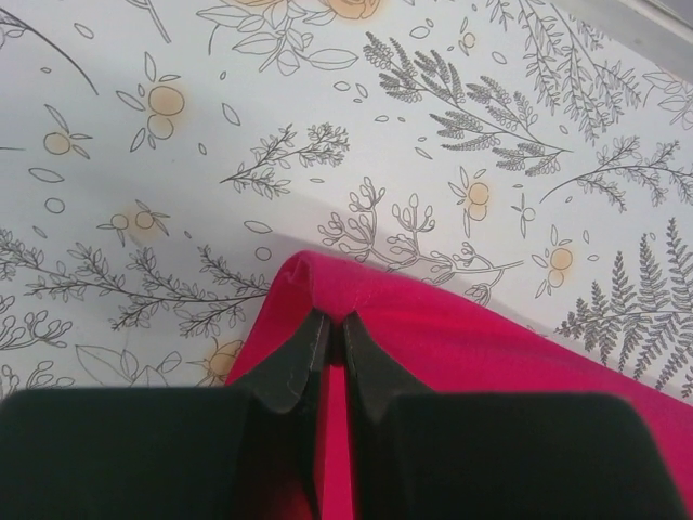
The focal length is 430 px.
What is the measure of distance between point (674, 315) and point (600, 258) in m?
0.063

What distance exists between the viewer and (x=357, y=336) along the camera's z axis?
0.111 metres

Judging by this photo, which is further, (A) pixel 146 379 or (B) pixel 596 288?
(B) pixel 596 288

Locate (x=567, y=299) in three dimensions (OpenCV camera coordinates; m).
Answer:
(0.118, 0.018, 0.216)

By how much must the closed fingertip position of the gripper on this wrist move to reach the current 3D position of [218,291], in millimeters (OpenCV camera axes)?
(-48, -6, 26)

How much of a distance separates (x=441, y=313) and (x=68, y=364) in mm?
156

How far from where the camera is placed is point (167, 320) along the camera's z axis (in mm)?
172

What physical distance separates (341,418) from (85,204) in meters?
0.132

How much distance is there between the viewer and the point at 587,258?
0.215 meters

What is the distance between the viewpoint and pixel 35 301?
16.0 centimetres

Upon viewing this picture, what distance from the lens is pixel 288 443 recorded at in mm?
59

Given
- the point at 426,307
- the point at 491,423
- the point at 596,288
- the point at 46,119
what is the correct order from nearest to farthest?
the point at 491,423, the point at 46,119, the point at 426,307, the point at 596,288

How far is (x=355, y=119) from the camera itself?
179mm

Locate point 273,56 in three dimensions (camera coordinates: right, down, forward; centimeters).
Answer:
(-2.6, -8.3, 16.8)

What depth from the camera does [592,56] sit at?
0.661 ft

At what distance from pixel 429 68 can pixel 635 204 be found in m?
0.131

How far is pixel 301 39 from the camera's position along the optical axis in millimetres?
170

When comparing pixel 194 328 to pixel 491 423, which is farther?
pixel 194 328

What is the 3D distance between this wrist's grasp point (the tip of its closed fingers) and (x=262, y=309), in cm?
4.3

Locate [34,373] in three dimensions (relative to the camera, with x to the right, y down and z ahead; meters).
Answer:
(-0.118, 0.042, 0.163)

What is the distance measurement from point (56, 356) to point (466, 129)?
0.196 meters

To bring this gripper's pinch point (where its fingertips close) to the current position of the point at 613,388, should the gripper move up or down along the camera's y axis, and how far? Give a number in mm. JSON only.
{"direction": "down", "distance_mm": 48}

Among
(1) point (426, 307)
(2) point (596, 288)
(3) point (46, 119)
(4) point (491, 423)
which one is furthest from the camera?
(2) point (596, 288)

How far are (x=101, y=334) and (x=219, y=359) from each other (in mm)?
47

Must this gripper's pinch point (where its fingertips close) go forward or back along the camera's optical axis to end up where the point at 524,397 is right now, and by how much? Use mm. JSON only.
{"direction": "back", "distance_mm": 116}

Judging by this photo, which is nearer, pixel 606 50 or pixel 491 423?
pixel 491 423

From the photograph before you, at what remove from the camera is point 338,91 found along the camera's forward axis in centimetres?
17.6
